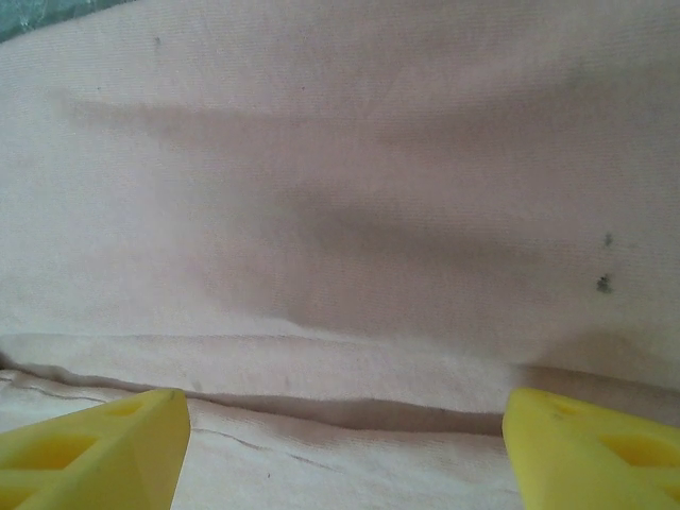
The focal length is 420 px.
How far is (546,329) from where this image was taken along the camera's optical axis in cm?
9.7

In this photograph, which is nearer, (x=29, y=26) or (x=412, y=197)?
(x=412, y=197)

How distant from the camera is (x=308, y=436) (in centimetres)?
13.3

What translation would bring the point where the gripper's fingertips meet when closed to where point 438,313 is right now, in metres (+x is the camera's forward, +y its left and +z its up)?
(0.013, -0.024, 0.019)

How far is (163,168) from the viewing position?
13.0 centimetres

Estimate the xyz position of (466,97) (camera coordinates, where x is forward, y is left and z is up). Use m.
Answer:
(0.090, -0.027, 0.034)

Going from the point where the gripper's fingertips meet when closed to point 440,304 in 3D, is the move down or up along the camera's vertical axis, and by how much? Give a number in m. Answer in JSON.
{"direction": "up", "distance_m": 0.022}

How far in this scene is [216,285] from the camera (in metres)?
0.134

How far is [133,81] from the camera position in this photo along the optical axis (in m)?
0.125

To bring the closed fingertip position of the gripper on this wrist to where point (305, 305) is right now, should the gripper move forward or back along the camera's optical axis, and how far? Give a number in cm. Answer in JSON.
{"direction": "forward", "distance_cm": 3.0}

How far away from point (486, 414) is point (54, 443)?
3.78 inches

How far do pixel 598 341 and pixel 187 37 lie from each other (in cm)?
13.0

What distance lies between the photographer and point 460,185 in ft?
0.314

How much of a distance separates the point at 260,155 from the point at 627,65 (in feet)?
0.280

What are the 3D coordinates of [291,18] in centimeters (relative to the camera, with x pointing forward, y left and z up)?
(10.0, 1.3, 5.7)

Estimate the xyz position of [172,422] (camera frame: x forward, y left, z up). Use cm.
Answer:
(8.6, 3.6, -3.6)

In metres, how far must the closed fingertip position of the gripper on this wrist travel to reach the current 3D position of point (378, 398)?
0.031

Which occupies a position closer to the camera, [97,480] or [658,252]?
[97,480]

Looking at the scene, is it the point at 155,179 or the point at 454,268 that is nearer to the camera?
the point at 454,268

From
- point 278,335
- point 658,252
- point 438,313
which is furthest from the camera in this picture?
point 278,335

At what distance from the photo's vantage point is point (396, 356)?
0.378 ft

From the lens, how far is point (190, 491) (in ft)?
0.542

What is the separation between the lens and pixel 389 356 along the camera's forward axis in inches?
4.57

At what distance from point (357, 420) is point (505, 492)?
1.77 inches

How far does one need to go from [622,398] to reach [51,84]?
0.628 ft

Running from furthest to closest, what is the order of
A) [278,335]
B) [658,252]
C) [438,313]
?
[278,335], [438,313], [658,252]

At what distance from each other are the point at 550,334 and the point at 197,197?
0.345 ft
